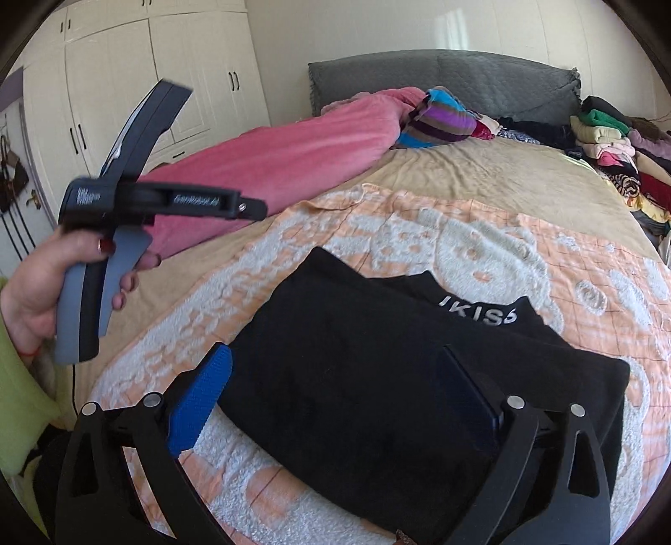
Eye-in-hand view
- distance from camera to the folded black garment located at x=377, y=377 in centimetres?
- 20.4 centimetres
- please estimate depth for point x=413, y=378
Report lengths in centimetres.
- 20.0 centimetres
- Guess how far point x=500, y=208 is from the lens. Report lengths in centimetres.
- 45.9 centimetres
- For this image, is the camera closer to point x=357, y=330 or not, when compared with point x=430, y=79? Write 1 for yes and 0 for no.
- 1
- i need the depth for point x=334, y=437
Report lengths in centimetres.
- 17.9 centimetres
